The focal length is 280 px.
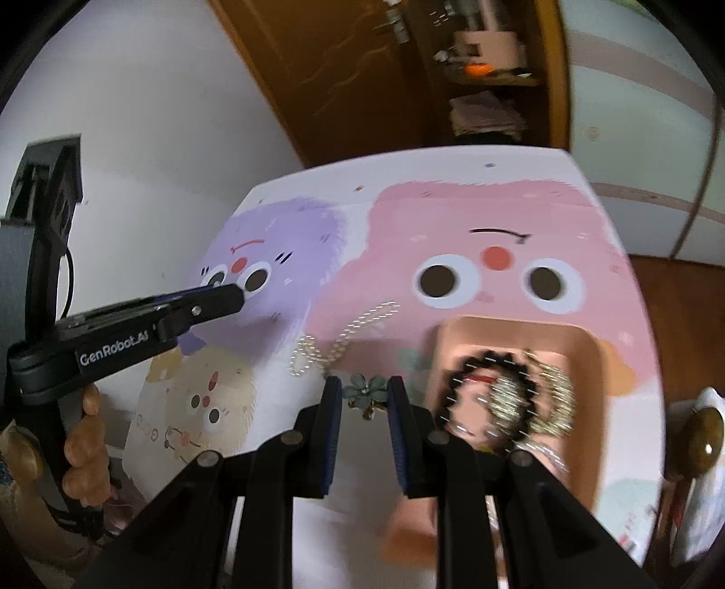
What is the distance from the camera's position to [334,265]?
335 millimetres

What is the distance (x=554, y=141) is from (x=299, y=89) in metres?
1.253

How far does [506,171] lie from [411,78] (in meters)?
1.119

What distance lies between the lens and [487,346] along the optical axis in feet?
0.713

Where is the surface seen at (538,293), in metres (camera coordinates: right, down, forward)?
(0.168, -0.018, 0.228)

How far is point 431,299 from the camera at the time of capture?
0.867 feet

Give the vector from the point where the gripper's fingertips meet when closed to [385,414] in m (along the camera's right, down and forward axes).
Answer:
(0.017, 0.048, 0.089)

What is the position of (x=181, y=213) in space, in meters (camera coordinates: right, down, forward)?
(-0.681, -0.372, 0.829)

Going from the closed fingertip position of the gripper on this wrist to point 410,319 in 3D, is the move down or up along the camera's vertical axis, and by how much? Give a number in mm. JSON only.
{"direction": "up", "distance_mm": 30}

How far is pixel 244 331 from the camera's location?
0.326 meters

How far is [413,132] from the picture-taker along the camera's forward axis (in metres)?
1.249

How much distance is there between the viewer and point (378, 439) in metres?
0.209

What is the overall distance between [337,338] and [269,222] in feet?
0.954

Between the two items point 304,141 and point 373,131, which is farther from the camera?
point 304,141

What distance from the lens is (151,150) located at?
2.106 ft

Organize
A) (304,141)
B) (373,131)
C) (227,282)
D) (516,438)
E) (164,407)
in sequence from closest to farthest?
(516,438), (164,407), (227,282), (373,131), (304,141)

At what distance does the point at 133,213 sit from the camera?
2.097 ft

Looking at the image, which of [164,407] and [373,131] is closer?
[164,407]

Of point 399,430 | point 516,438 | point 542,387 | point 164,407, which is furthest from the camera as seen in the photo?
point 164,407

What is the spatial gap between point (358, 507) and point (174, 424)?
0.267 meters

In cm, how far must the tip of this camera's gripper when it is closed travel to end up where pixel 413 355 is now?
11.9

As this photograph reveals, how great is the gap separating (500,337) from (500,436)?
0.078m

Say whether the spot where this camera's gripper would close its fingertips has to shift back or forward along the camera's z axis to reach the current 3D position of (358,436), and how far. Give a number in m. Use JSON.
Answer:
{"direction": "forward", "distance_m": 0.087}

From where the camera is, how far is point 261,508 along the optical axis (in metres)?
0.050

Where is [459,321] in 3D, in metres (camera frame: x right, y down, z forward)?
(0.071, 0.007, 0.197)

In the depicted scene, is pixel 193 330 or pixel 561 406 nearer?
pixel 561 406
